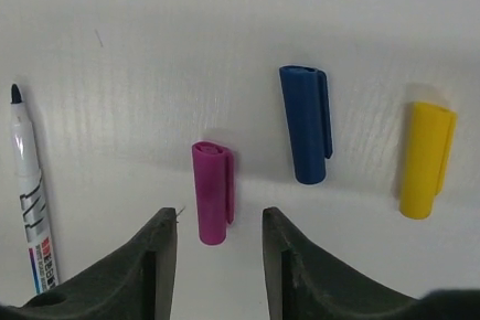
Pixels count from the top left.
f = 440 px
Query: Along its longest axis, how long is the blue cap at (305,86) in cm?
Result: 4.0 centimeters.
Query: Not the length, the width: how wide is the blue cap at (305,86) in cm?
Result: 1.4 centimeters.
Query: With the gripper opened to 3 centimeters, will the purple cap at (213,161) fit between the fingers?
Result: Yes.
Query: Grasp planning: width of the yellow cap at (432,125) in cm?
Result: 1.4 centimeters.
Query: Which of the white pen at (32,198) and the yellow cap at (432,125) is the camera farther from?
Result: The white pen.
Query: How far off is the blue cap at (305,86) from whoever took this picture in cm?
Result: 13.6 centimeters.
